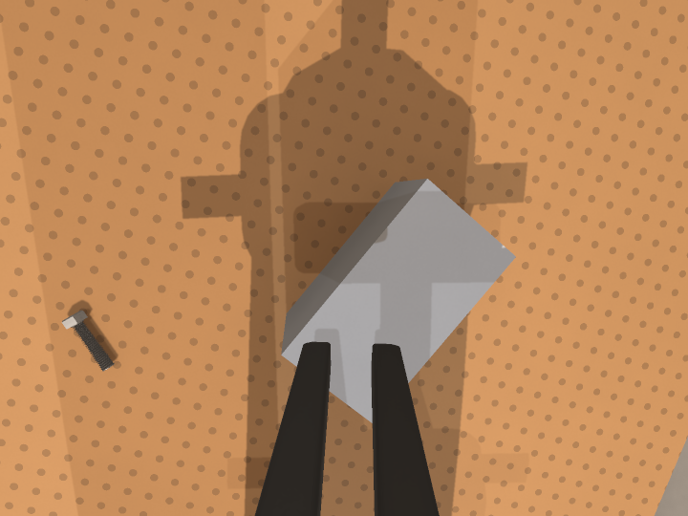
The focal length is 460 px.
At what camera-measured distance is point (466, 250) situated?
0.14m

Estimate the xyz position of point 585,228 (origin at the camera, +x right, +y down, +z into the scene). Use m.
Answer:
(0.098, -0.012, 0.187)

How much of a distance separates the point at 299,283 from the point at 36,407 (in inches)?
4.40

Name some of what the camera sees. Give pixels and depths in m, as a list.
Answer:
- block [396, 287]: 0.135 m
- bolt [88, 339]: 0.170 m

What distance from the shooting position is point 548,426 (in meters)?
0.20

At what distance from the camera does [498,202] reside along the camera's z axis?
182mm

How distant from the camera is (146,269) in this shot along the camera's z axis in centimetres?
17.4

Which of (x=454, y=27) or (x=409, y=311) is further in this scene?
(x=454, y=27)

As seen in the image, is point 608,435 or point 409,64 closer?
point 409,64

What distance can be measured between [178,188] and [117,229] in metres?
0.03

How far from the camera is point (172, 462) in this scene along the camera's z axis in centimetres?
18.5

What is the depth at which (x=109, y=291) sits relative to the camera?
0.17 meters

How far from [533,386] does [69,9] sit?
0.23m

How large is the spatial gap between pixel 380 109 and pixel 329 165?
0.03 m

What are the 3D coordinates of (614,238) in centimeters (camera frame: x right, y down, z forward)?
(11.1, -0.8, 18.9)

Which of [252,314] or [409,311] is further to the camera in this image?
[252,314]

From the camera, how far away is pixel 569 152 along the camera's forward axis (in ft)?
0.60

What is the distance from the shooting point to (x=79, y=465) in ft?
0.60
